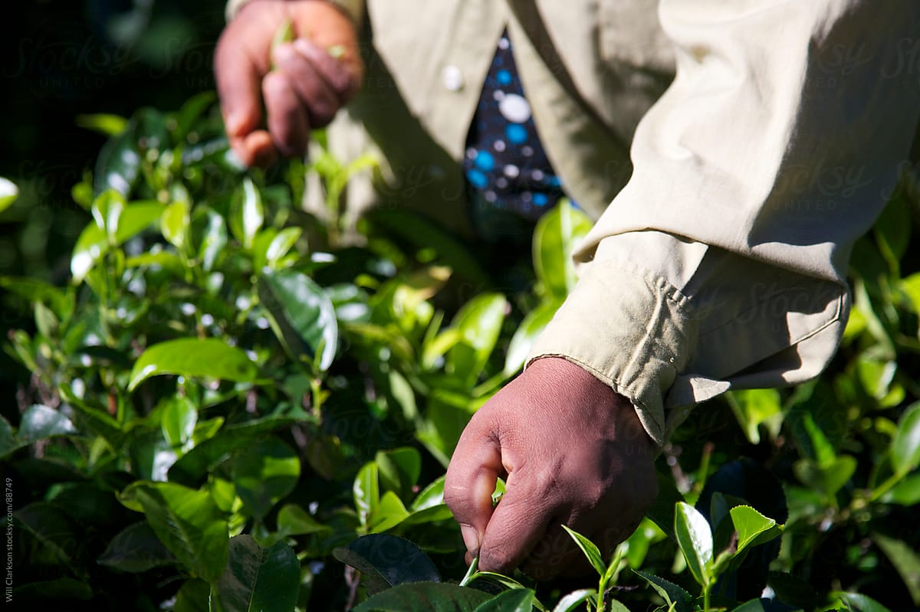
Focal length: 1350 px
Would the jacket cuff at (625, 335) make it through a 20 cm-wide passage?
Yep.

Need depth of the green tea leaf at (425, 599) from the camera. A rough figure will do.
68 cm or so.

